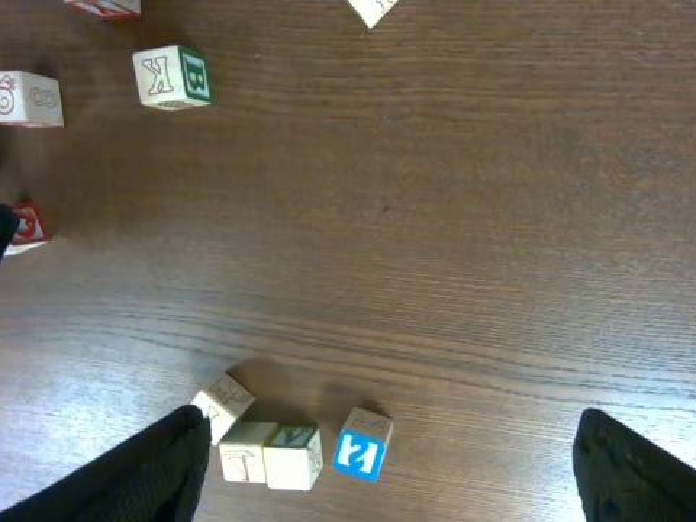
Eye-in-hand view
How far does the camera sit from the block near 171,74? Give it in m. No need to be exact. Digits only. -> 0.28
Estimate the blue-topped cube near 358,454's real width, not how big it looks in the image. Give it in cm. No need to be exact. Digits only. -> 3
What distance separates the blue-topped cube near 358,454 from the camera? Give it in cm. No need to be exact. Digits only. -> 30
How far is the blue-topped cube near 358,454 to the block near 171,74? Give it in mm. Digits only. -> 257
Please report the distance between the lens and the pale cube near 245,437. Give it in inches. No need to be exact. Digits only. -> 13
